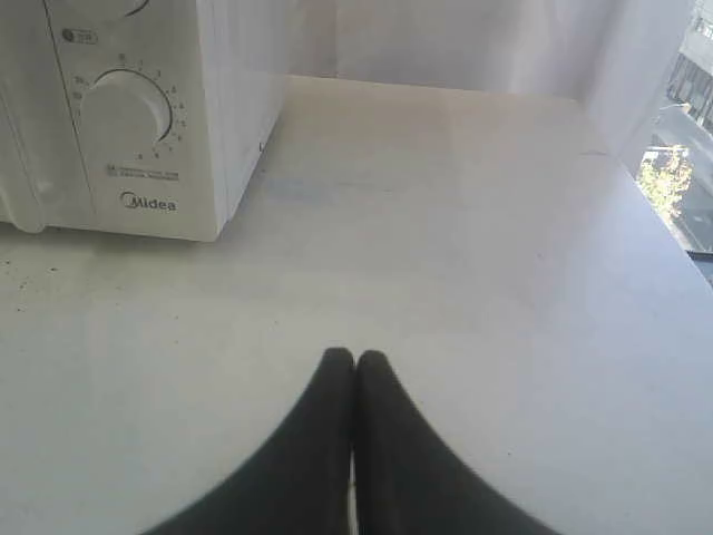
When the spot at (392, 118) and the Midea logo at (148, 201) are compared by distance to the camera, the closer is the Midea logo at (148, 201).
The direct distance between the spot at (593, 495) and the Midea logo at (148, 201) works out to 302 millimeters.
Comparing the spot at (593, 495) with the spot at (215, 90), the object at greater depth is the spot at (215, 90).
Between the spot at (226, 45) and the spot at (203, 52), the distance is 51 millimeters.
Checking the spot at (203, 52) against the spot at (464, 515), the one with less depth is the spot at (464, 515).
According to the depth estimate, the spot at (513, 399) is 305 millimeters from the camera.
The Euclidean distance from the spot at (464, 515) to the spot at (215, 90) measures 314 millimeters.
